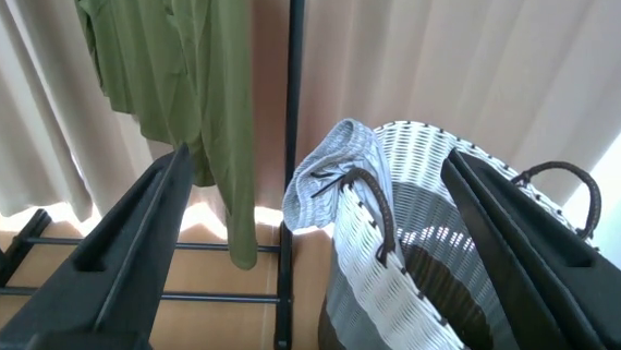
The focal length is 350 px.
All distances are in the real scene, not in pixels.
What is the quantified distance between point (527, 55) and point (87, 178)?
110.2cm

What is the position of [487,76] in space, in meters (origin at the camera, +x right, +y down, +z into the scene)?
(0.403, -0.224, 0.823)

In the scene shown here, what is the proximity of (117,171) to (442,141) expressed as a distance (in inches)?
31.12

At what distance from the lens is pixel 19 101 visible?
0.719m

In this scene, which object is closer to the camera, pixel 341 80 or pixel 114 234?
pixel 114 234

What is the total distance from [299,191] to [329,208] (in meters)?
0.063

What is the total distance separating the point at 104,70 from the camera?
695mm

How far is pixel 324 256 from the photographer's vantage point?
1.004 meters

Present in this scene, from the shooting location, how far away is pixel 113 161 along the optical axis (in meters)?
0.869

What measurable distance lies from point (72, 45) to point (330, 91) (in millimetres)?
539

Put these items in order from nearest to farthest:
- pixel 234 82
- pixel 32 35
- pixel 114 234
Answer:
pixel 114 234
pixel 234 82
pixel 32 35

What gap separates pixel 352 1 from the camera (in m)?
0.678

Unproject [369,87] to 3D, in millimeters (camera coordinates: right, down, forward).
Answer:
(132, -196, 805)

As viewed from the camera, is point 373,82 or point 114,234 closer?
point 114,234

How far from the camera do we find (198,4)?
377 millimetres

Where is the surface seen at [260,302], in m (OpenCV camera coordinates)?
(-0.122, 0.311, 0.854)

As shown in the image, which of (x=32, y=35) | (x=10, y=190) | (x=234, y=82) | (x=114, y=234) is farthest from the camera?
(x=10, y=190)

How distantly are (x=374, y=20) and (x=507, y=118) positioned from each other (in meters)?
0.446

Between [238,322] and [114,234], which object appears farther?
[238,322]

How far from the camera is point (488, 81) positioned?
32.66 inches

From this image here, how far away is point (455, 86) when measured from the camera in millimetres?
829

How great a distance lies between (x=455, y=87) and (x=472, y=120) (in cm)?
11.4

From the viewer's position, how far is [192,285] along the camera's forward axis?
862mm
